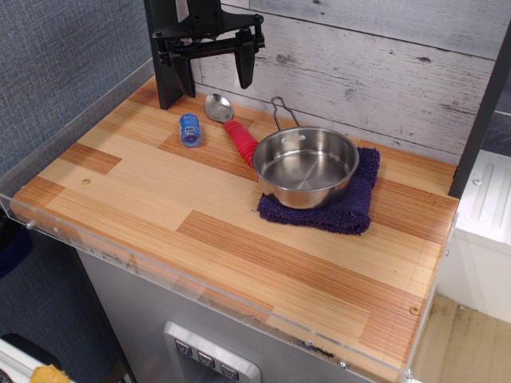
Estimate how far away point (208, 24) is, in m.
0.437
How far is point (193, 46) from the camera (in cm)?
46.3
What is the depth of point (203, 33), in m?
0.442
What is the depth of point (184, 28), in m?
0.452
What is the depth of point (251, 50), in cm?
45.9
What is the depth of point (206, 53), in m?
0.464
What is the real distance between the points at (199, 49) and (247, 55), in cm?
4.6
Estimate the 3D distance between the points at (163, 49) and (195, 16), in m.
0.048
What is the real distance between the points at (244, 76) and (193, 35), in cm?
6.5
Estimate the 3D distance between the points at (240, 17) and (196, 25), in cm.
4.7
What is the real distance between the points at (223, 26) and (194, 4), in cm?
3.4
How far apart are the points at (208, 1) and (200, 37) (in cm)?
3.4
